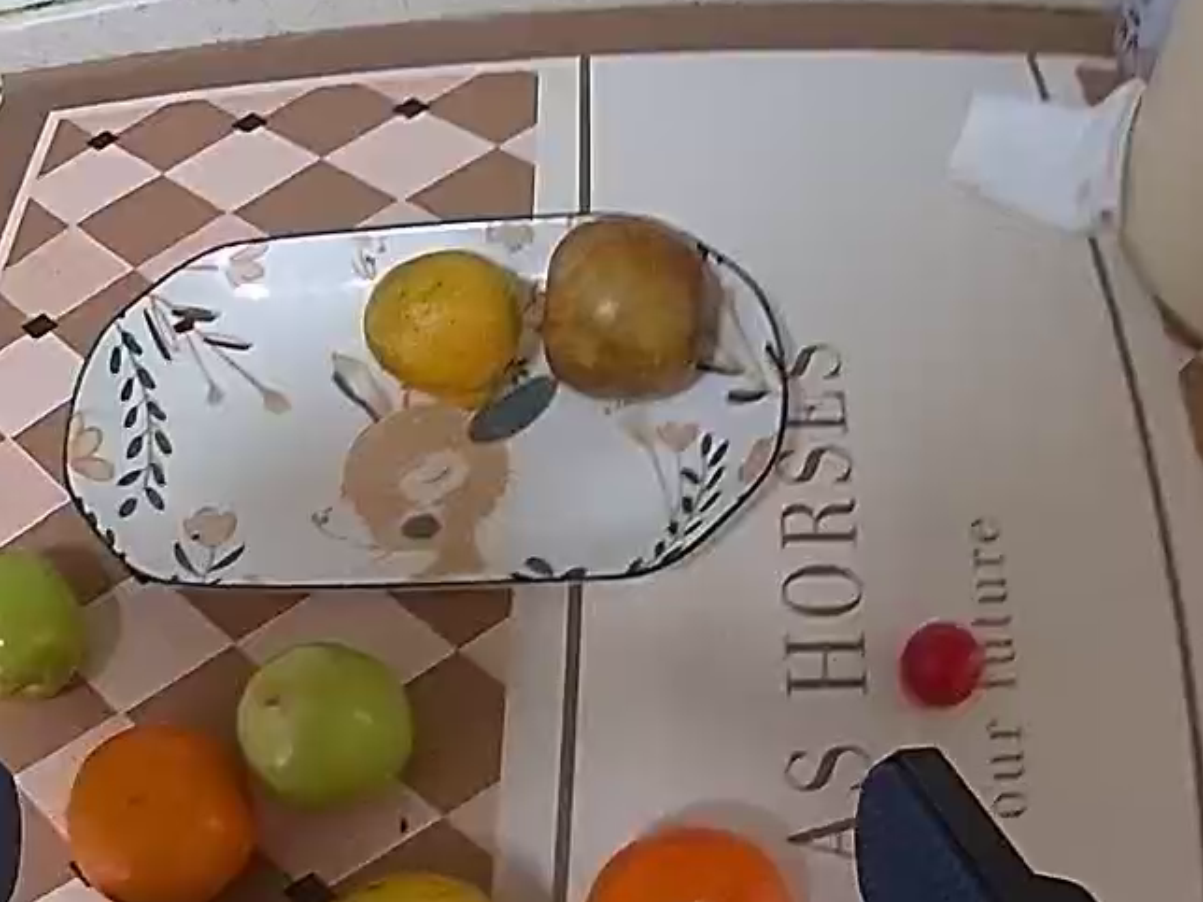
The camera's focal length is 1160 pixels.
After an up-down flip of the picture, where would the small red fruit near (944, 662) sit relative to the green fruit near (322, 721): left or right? right
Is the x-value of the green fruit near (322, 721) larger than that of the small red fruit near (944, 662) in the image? no
